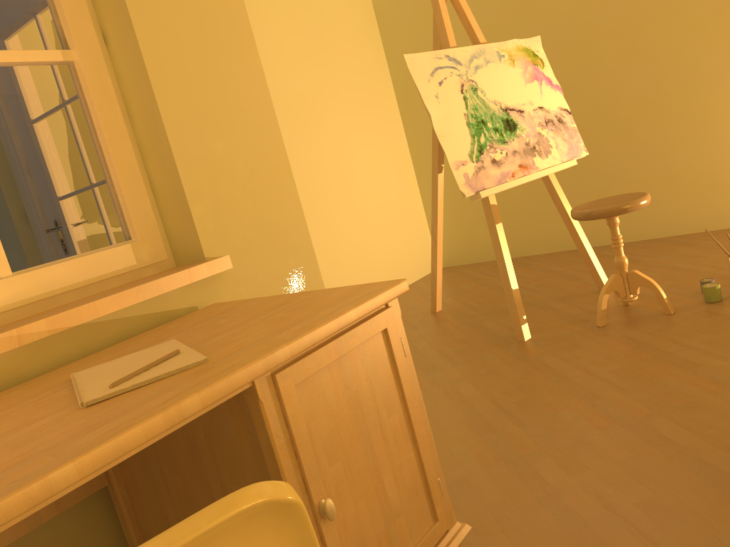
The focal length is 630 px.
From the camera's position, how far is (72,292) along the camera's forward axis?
168cm

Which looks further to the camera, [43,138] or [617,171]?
[617,171]

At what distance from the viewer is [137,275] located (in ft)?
6.01

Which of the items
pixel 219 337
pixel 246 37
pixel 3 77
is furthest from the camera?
pixel 246 37

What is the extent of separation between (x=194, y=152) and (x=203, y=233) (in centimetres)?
24

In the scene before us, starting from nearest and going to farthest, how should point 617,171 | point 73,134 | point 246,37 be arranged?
point 73,134, point 246,37, point 617,171

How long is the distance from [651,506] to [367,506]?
0.78m

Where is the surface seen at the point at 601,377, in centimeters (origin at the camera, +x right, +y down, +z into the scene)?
(89, 39, 237)

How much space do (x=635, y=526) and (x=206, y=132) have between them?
5.14 feet

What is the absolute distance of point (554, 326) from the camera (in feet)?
10.2

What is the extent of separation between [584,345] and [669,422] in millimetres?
844

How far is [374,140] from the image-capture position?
4973 mm

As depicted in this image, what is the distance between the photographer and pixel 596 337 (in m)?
2.80

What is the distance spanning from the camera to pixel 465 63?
3141mm

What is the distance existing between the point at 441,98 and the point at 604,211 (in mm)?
912

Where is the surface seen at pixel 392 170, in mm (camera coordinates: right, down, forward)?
(222, -834, 5119)

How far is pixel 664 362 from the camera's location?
236cm

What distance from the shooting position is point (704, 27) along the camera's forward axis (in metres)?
3.90

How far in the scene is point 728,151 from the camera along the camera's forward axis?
13.2ft

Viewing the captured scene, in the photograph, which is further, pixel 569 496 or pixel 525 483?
pixel 525 483

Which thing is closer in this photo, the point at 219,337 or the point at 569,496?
the point at 219,337

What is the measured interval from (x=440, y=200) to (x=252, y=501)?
133 inches

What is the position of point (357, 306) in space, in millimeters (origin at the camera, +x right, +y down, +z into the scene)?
(-15, 66, 1252)
